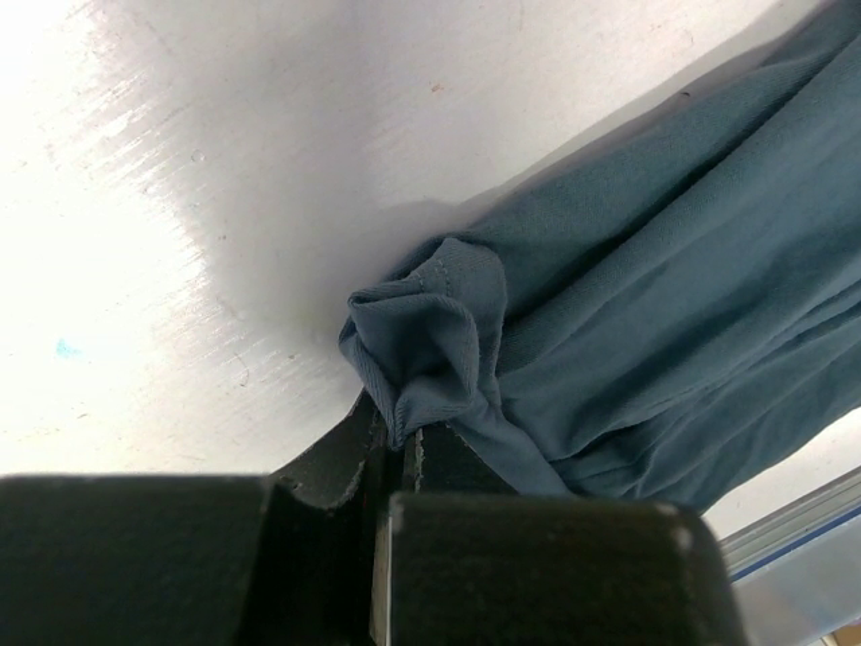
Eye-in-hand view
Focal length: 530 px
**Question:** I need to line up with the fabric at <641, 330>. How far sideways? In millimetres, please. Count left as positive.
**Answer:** -76

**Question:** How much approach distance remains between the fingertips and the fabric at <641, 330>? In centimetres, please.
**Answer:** 2.9

